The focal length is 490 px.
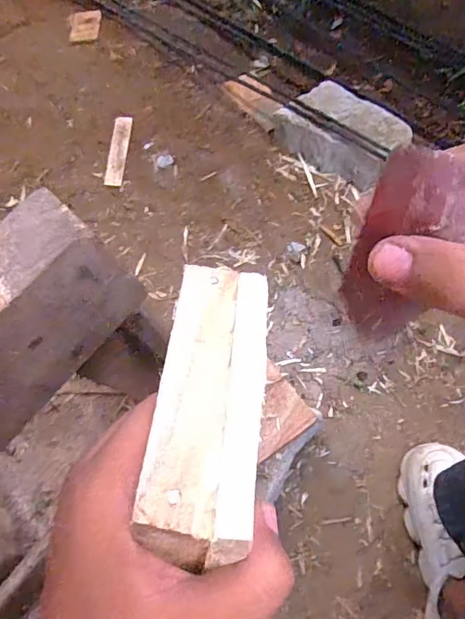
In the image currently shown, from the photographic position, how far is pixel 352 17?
3.212ft

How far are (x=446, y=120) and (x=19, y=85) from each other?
32.11 inches

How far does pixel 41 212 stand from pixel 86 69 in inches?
33.89

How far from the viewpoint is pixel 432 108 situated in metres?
0.929

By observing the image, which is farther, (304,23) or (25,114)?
(304,23)

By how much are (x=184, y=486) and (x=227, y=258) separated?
2.250 feet

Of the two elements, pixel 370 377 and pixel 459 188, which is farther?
pixel 370 377

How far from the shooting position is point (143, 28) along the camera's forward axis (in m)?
0.994

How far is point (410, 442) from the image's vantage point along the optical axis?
0.679m

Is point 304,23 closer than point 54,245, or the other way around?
point 54,245

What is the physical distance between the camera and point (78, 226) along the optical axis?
9.77 inches

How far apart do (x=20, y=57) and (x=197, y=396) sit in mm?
1026

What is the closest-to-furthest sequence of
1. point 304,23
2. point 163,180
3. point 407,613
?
point 407,613 → point 163,180 → point 304,23

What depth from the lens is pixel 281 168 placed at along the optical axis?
2.938 feet

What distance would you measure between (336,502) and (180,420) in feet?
1.799

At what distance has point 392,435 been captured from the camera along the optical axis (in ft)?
2.244

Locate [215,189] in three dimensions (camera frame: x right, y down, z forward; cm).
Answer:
(-3.1, -21.9, 88.7)

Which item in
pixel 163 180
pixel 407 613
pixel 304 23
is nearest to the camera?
pixel 407 613

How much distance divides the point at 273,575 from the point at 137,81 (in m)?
0.988

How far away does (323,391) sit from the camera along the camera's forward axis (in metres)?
0.711

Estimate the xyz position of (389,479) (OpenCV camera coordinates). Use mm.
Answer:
(213, 231, 661)

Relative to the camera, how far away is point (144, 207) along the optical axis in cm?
86.0

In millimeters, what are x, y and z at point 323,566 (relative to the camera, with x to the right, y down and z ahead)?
(116, 328, 621)
